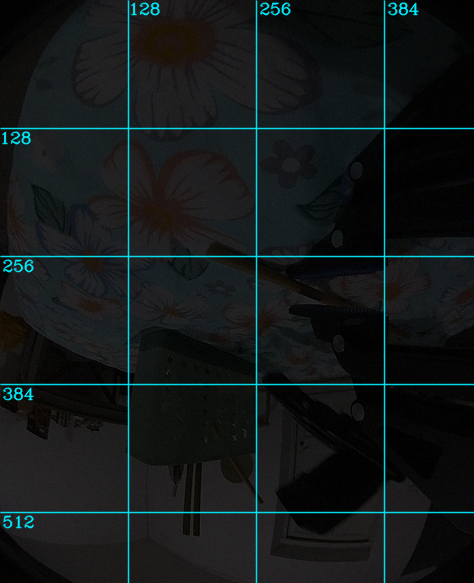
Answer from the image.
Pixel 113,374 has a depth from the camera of 188.5cm.
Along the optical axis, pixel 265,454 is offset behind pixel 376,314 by 141.4cm.
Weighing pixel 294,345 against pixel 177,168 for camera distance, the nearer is pixel 177,168.
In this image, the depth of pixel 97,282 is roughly 12.6cm.
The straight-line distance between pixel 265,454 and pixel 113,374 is 161.5cm.
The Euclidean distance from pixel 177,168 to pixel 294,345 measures 20.1cm.
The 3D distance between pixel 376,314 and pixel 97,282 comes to 15.4cm.
